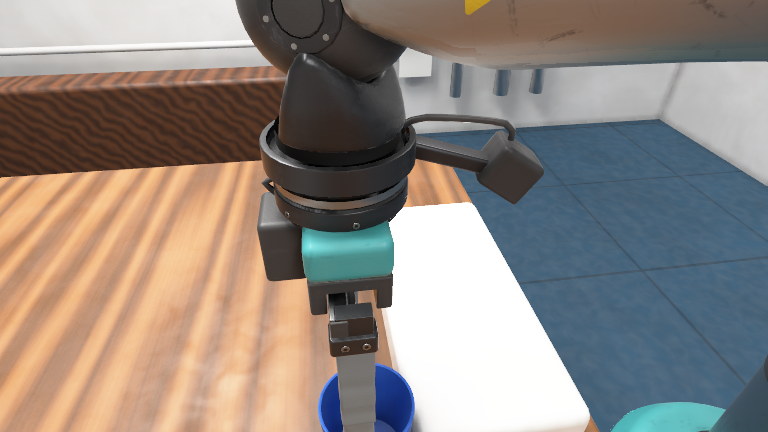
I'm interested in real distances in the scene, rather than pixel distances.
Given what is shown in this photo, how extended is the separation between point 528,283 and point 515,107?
1.33 metres

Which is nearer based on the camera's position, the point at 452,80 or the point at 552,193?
the point at 552,193

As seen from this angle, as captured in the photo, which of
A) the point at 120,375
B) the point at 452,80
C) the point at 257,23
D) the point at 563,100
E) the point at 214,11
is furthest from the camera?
the point at 563,100

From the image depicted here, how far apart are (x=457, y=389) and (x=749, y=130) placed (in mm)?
2574

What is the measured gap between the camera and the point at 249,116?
3.988 feet

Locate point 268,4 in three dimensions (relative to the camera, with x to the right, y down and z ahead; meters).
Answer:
(-0.037, -0.067, 0.142)

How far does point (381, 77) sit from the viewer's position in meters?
0.18

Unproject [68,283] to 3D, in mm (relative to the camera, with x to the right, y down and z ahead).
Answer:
(-365, 78, 517)

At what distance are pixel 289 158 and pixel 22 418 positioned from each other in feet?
1.27

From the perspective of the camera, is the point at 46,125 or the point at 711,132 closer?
the point at 46,125

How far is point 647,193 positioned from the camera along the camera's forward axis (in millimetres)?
2057

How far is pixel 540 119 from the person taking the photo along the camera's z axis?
2632 mm

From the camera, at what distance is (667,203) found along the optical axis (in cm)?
199.1

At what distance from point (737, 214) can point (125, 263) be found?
90.55 inches

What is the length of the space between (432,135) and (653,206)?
3.802 feet

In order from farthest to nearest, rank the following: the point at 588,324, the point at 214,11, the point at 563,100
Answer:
the point at 563,100 → the point at 214,11 → the point at 588,324

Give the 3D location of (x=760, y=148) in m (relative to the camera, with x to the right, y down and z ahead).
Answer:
(1.798, -0.322, 2.131)

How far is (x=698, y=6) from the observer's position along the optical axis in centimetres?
12.0

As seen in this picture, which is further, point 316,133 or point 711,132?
point 711,132

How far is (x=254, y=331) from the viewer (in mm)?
461

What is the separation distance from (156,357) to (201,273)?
0.12 metres

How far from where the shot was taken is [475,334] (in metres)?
0.40

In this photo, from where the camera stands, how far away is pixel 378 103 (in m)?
0.17
